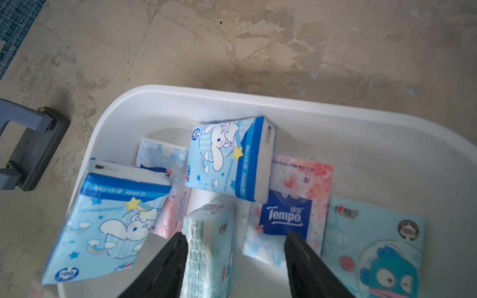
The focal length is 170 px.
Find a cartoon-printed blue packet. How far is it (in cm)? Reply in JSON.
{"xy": [121, 194], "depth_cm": 11.1}
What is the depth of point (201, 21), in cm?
20.9
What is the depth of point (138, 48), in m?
0.230
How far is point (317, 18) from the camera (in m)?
0.172
